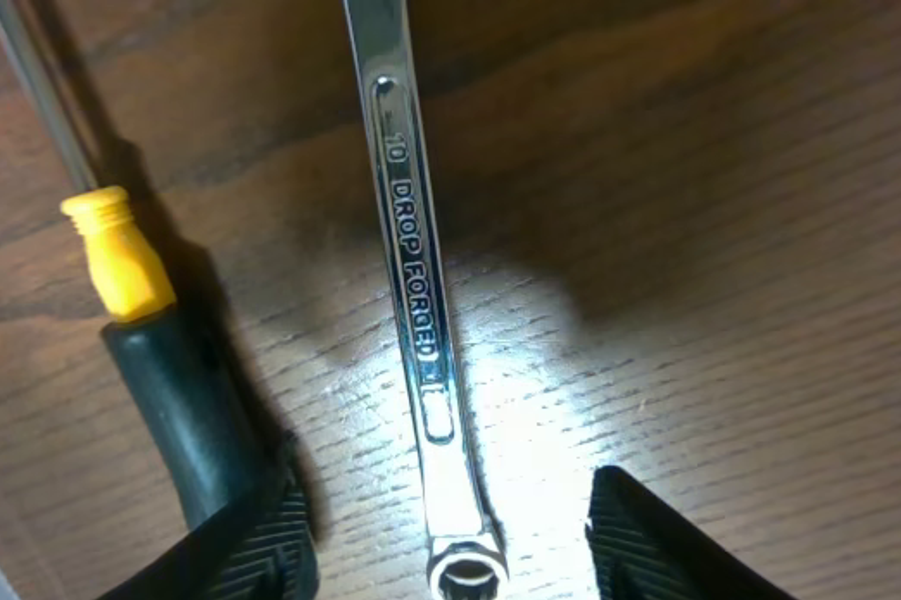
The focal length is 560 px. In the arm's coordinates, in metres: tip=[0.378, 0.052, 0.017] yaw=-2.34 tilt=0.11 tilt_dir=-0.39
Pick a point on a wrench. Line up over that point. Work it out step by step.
Wrench: at (466, 569)
Where the gripper would land: (448, 436)
Error right in the image ≈ 0.004 m
Error up in the image ≈ -0.036 m
Image right, in the arm's axes = (cos(yaw), sin(yaw)) = (cos(-2.34), sin(-2.34)) = (-0.696, -0.718)
Image up, in the arm's axes = (-sin(yaw), cos(yaw)) = (0.718, -0.696)
Move = error right × image right + error up × image up = 0.004 × (-0.696, -0.718) + (-0.036) × (0.718, -0.696) = (-0.029, 0.022) m
Goal = tip + move = (0.378, 0.052) + (-0.029, 0.022) = (0.349, 0.074) m
Distance to move = √((-0.029)² + 0.022²) = 0.036 m
Lined up before moving (within 0.02 m)? 0.036 ≥ 0.02, so no
